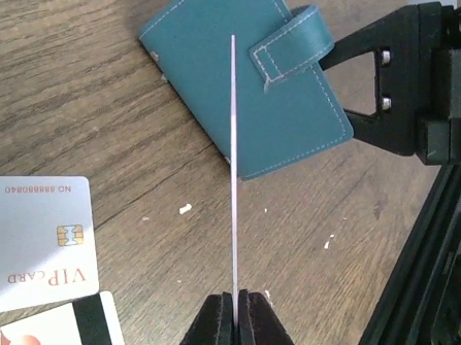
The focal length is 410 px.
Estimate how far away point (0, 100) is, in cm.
17.5
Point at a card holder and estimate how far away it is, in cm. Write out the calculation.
Position in the image: (292, 117)
Endpoints: (194, 114), (323, 20)
Apparent span = sqrt((323 - 194)^2 + (114 - 20)^2) = 160 px
Actual span: about 8.8 cm
Depth = focal length * actual span / apparent span = 410 * 8.8 / 160 = 22.6 cm
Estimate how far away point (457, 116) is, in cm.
15.5
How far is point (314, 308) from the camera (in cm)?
26.7
